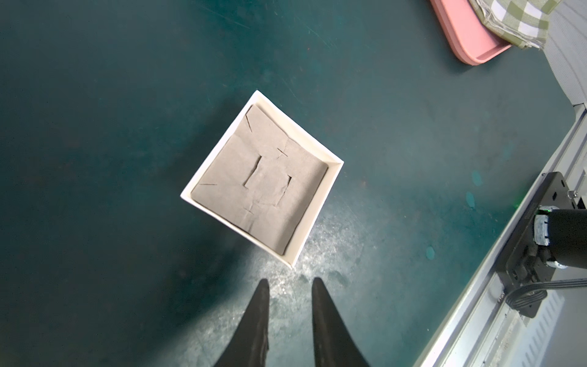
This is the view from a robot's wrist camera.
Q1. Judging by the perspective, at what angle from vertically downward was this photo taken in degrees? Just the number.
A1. 22

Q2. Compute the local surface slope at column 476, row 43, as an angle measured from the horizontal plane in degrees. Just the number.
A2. 2

